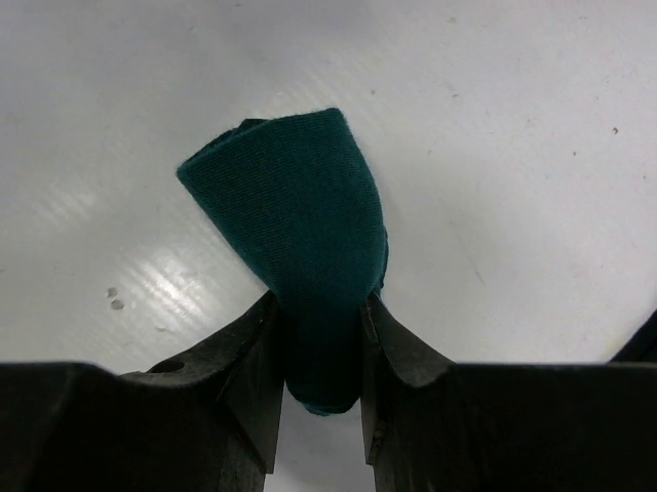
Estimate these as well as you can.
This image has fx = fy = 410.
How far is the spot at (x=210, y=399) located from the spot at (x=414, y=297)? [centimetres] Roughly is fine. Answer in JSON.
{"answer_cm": 12}
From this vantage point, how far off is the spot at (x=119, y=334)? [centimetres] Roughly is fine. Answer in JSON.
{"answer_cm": 15}
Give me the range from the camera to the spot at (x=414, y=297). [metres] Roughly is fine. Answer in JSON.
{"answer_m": 0.17}
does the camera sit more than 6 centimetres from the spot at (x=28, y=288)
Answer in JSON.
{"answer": true}
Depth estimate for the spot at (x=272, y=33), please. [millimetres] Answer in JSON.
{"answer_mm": 163}
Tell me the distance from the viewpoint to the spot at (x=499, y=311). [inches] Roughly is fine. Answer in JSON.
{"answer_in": 7}
